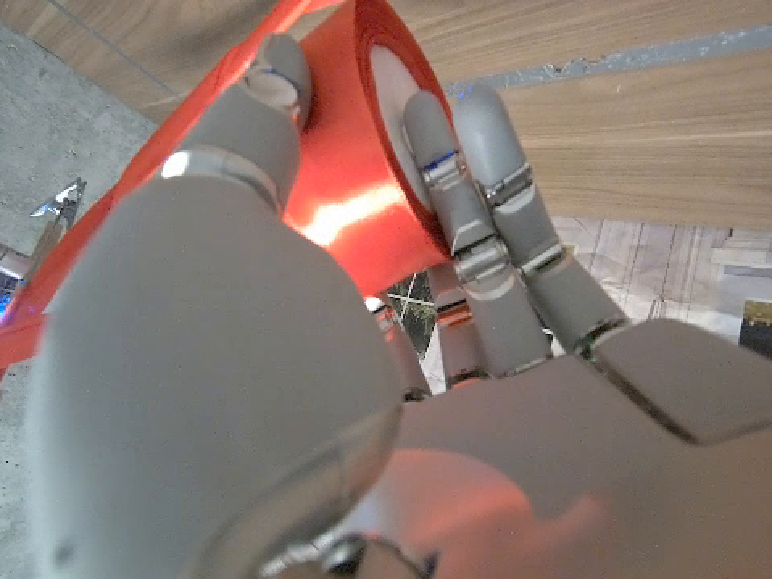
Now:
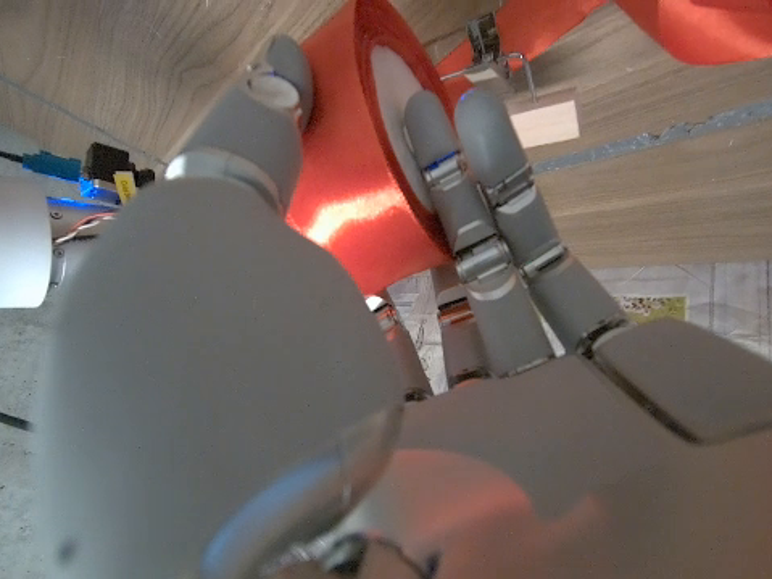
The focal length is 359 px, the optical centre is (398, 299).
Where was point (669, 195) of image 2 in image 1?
[569, 140]
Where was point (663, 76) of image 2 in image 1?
[565, 0]
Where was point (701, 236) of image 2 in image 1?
[594, 188]
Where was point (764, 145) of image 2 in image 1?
[643, 97]
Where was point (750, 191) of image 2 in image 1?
[631, 145]
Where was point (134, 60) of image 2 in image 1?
out of view
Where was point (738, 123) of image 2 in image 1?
[624, 68]
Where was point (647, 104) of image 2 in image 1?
[552, 29]
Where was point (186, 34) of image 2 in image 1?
out of view
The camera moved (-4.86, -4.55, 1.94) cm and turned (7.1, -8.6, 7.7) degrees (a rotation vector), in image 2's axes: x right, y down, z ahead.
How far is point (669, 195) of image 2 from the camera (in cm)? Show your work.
In image 1: (569, 140)
Lens distortion: small, but non-square pixels can throw off triangulation
Depth by eye ~ 37.0 cm
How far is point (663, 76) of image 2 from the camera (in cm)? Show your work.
In image 1: (565, 0)
Lens distortion: small, but non-square pixels can throw off triangulation
Depth by eye ~ 25.7 cm
